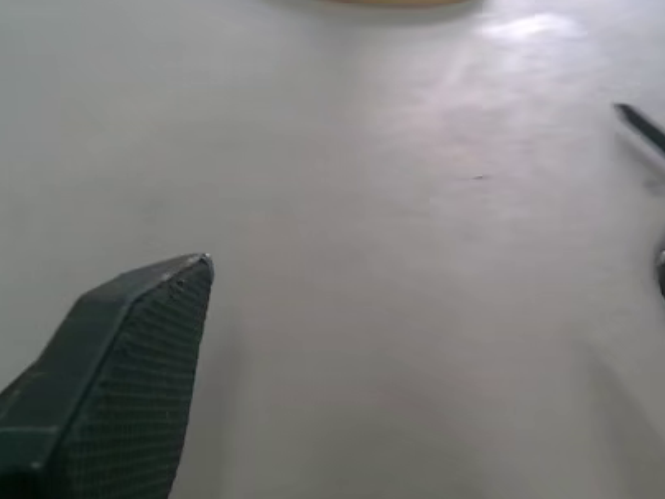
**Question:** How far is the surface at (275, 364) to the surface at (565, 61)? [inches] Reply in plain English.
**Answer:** I get 8 inches.

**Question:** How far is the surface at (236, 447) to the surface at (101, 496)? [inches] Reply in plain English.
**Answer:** I get 2 inches.

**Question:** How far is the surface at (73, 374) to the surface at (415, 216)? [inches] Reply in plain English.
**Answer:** I get 5 inches.

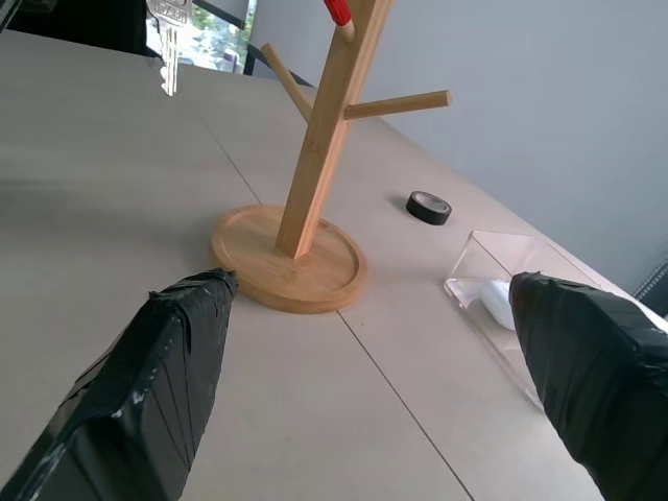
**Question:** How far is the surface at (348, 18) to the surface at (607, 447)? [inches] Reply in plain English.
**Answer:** I get 9 inches.

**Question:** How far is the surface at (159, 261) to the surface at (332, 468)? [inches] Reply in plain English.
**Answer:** I get 7 inches.

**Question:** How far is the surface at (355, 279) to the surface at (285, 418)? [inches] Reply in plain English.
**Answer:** I get 6 inches.

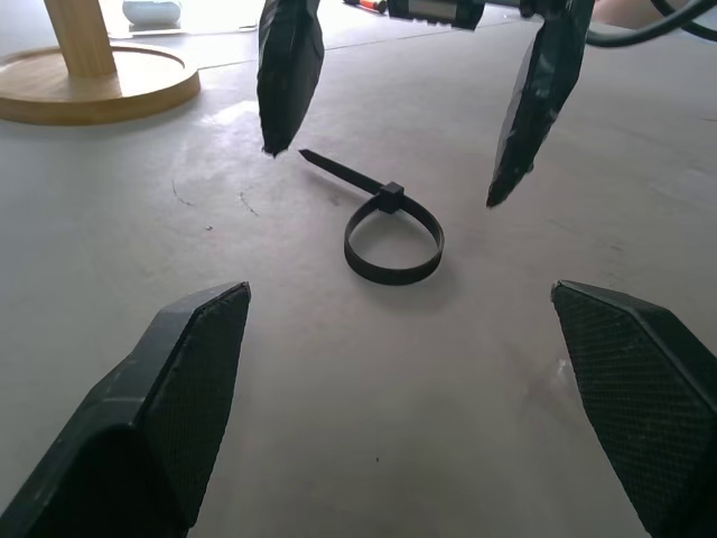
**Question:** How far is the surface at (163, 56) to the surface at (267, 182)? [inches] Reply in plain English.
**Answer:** I get 7 inches.

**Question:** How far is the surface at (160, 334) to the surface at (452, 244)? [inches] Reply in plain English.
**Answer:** I get 5 inches.

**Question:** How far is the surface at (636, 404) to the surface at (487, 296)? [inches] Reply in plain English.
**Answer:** I get 3 inches.

